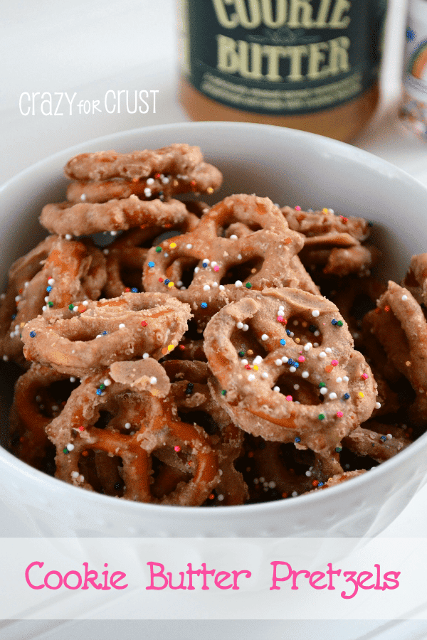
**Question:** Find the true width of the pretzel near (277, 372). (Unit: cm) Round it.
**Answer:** Roughly 5 centimetres.

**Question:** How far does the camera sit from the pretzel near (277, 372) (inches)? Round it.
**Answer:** Roughly 11 inches.

